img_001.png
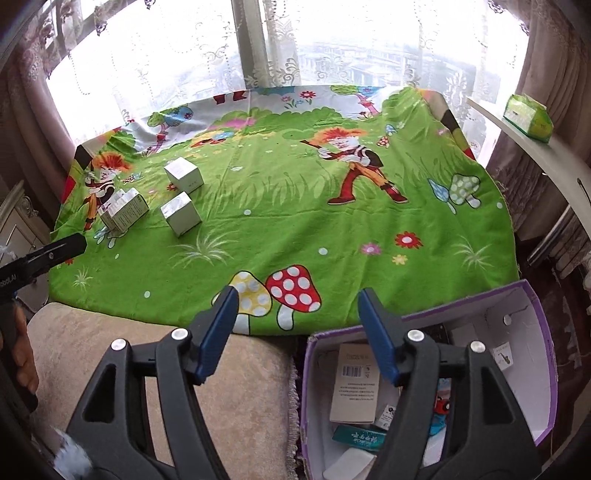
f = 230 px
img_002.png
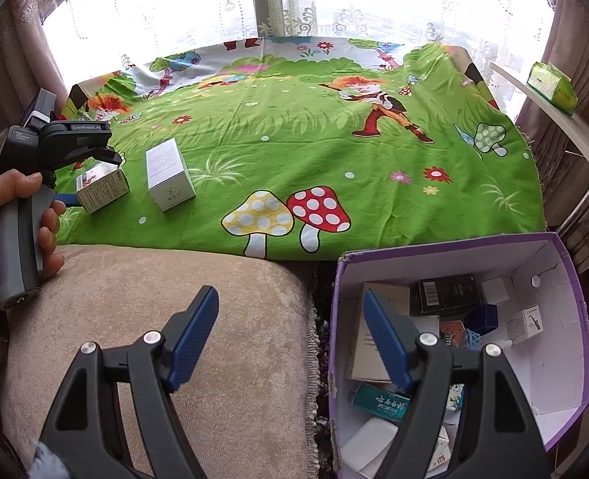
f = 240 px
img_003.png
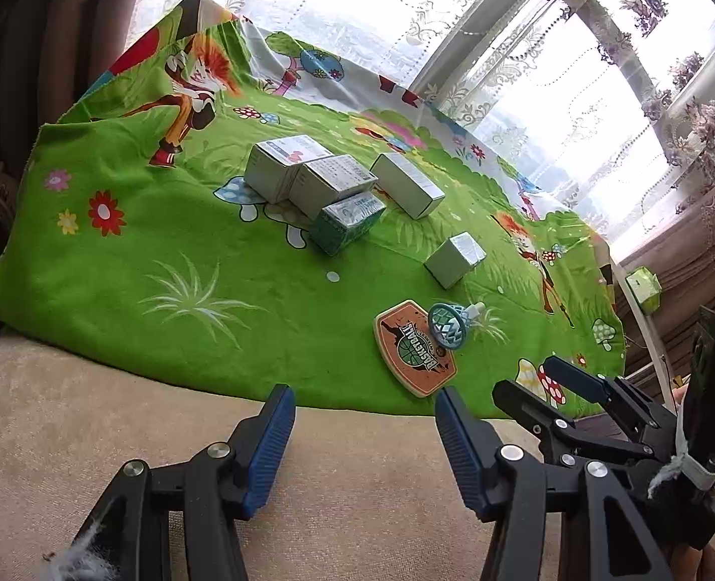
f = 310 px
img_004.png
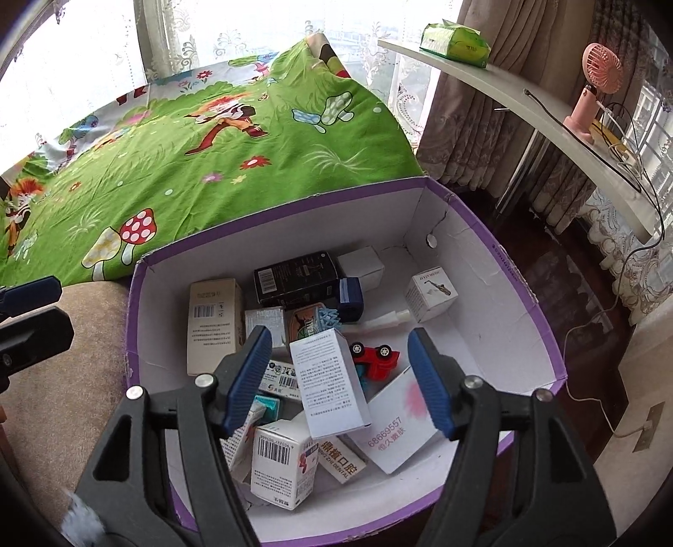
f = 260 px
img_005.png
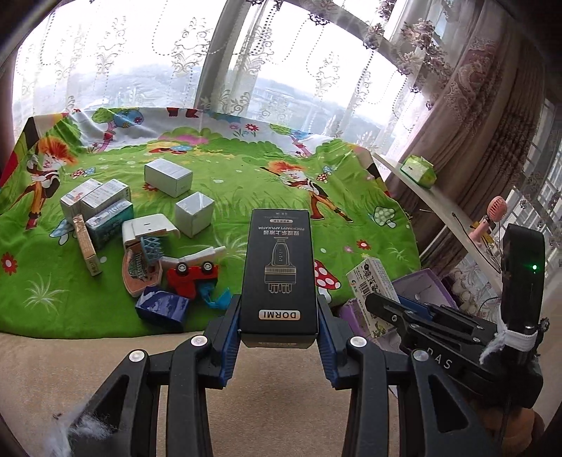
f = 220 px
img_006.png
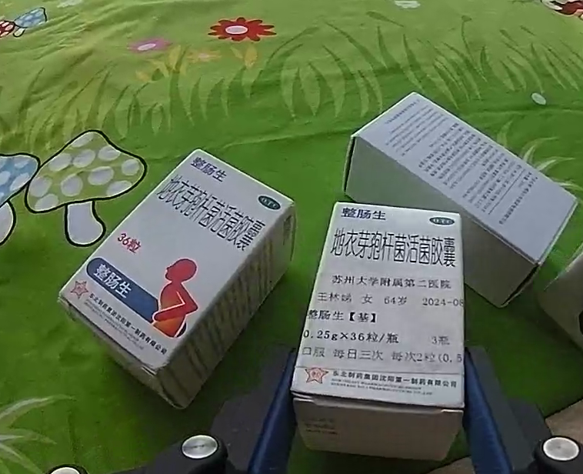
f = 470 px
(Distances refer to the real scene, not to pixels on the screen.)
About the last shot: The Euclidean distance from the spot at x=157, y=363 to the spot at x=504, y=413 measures 8 centimeters.
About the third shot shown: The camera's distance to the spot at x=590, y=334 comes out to 43 centimeters.
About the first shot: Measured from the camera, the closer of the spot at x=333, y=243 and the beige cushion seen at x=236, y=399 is the beige cushion seen at x=236, y=399.
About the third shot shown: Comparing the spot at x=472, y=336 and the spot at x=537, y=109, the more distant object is the spot at x=537, y=109.
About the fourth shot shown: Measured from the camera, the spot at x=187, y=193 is 24 centimeters away.
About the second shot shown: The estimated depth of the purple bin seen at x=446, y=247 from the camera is 18 centimeters.
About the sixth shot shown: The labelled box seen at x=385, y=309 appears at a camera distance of 12 centimeters.
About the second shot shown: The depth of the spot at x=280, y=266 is 20 centimeters.
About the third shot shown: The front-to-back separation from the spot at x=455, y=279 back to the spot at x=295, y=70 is 17 centimeters.
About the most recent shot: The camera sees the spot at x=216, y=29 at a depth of 28 centimeters.
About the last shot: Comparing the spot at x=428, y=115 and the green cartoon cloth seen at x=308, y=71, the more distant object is the green cartoon cloth seen at x=308, y=71.
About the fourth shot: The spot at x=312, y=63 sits 33 centimeters from the camera.
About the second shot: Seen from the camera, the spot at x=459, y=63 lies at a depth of 27 centimeters.
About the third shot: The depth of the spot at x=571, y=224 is 58 centimeters.
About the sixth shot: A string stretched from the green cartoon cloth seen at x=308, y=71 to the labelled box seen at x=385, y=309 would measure 18 centimeters.
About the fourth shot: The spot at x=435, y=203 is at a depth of 26 centimeters.
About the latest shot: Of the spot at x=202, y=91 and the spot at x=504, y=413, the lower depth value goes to the spot at x=504, y=413.
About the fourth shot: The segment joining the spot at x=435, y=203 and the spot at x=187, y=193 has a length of 27 centimeters.
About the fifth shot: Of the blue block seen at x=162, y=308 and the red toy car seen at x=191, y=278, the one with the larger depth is the red toy car.
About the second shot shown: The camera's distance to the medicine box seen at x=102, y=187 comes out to 22 centimeters.
